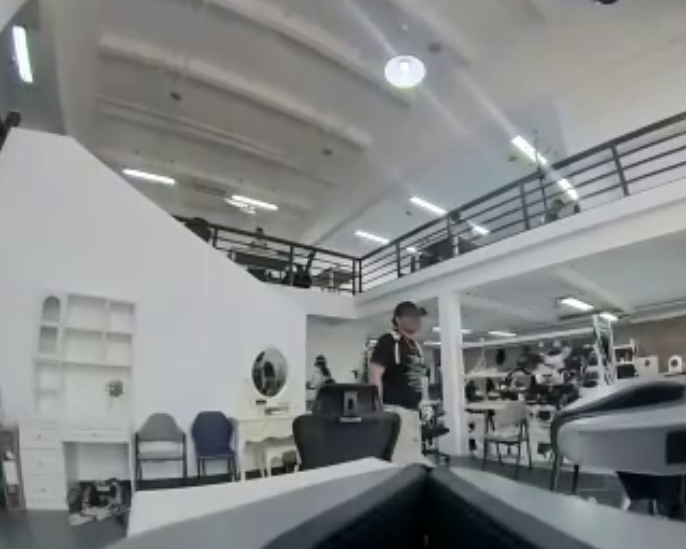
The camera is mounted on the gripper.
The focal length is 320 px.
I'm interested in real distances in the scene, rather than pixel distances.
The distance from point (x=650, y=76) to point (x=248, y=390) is 21 ft.
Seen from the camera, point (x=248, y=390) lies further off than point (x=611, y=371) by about 4 ft.
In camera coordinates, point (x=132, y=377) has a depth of 10 ft.
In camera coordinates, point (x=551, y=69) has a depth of 13 ft.
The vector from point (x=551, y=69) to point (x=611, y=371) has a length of 15 ft.
